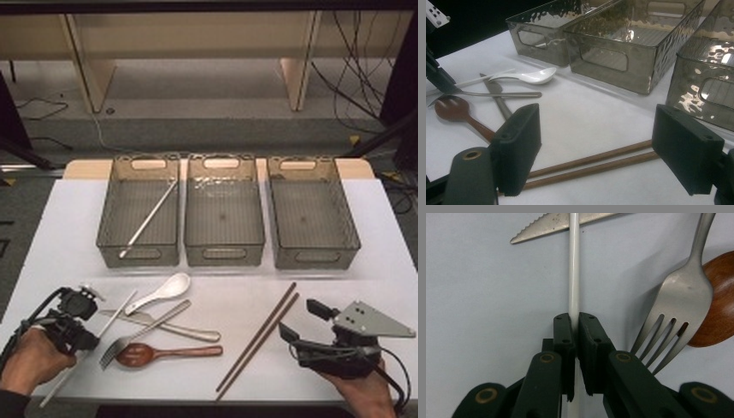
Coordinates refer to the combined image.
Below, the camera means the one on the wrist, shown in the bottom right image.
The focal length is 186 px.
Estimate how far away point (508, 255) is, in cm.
10.3
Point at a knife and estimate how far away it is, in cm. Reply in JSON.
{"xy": [557, 225], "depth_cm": 10.1}
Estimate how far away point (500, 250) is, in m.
0.10
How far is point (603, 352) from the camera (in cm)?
6.9
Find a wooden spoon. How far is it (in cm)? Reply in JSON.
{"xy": [720, 298], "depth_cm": 9.2}
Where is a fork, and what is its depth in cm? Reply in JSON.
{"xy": [676, 303], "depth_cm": 8.8}
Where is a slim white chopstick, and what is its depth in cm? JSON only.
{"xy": [574, 267], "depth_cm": 10.3}
